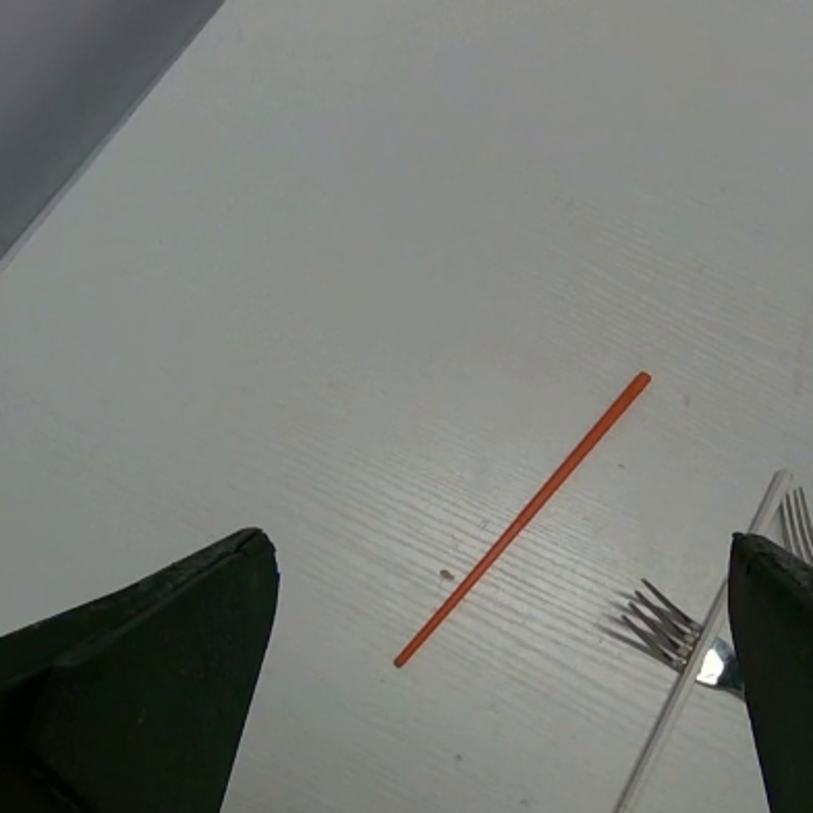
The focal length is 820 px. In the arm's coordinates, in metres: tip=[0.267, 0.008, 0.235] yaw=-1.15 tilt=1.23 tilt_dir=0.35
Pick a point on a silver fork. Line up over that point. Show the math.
Silver fork: at (664, 631)
Where the gripper would land: (407, 664)
Gap right in the image ≈ 0.120 m
Gap up in the image ≈ 0.018 m
Image right, in the arm's axes = (cos(yaw), sin(yaw)) = (cos(-1.15), sin(-1.15)) = (0.408, -0.913)
Image up, in the arm's axes = (-sin(yaw), cos(yaw)) = (0.913, 0.408)
Move = gap right × image right + gap up × image up = 0.120 × (0.408, -0.913) + 0.018 × (0.913, 0.408) = (0.065, -0.102) m
Goal = tip + move = (0.267, 0.008) + (0.065, -0.102) = (0.332, -0.094) m
Length of the move = √(0.065² + (-0.102)²) = 0.121 m
Lined up already (within 0.02 m)? 0.121 ≥ 0.02, so no
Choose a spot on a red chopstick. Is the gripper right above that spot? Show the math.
Red chopstick: at (637, 386)
Where the gripper would land: (407, 664)
Gap right in the image ≈ 0.108 m
Gap up in the image ≈ 0.139 m
Image right, in the arm's axes = (cos(yaw), sin(yaw)) = (cos(-1.15), sin(-1.15)) = (0.408, -0.913)
Image up, in the arm's axes = (-sin(yaw), cos(yaw)) = (0.913, 0.408)
Move = gap right × image right + gap up × image up = 0.108 × (0.408, -0.913) + 0.139 × (0.913, 0.408) = (0.171, -0.042) m
Goal = tip + move = (0.267, 0.008) + (0.171, -0.042) = (0.438, -0.034) m
Length of the move = √(0.171² + (-0.042)²) = 0.176 m
Lined up (within 0.02 m)? 0.176 ≥ 0.02, so no
